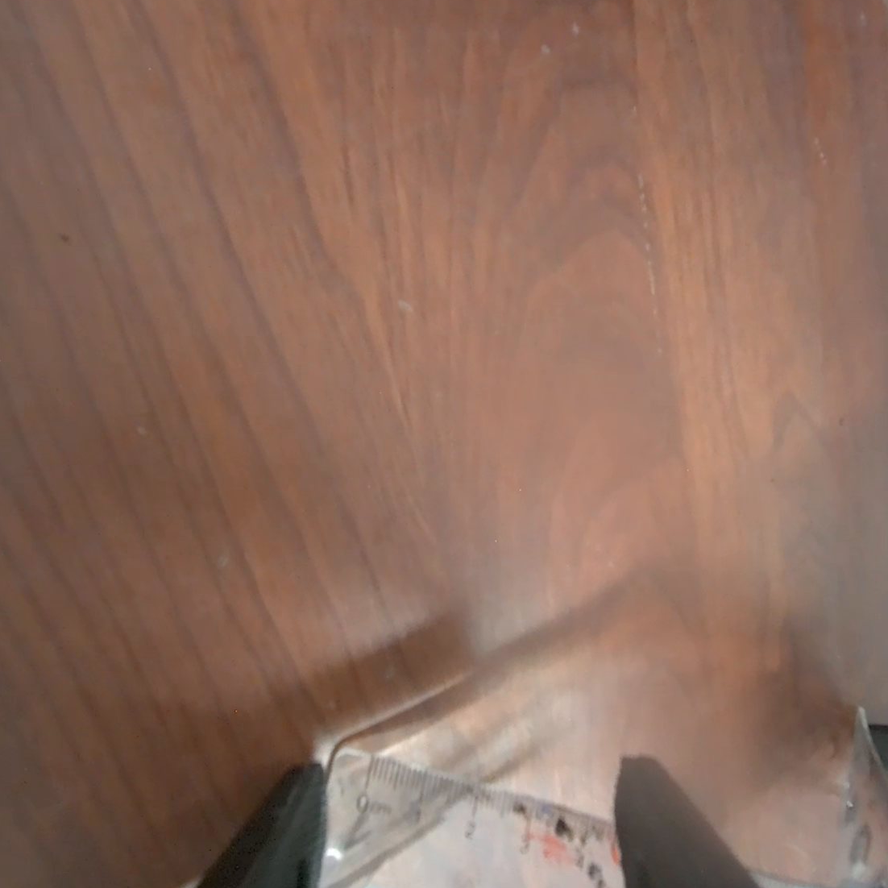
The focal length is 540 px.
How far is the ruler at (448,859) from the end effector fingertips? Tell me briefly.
The distance from the fingertips to the ruler at (448,859) is 3.0 centimetres.
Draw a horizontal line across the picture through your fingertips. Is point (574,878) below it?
Yes.
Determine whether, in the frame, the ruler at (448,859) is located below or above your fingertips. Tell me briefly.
In the frame, the ruler at (448,859) is below the fingertips.
